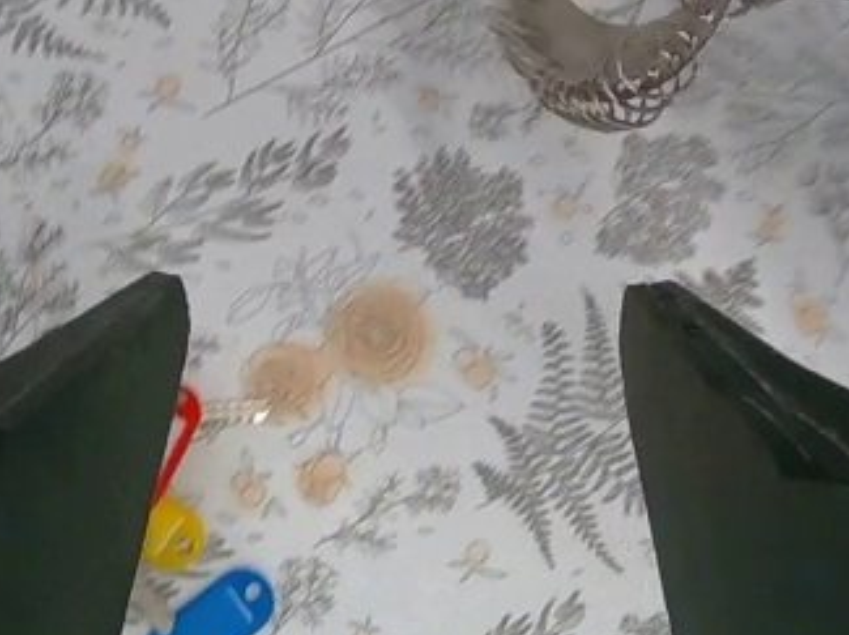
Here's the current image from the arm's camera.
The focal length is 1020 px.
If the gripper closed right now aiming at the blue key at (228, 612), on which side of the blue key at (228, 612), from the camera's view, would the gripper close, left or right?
right

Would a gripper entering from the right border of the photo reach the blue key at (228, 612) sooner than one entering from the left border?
no

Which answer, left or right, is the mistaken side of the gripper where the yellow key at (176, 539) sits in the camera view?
right

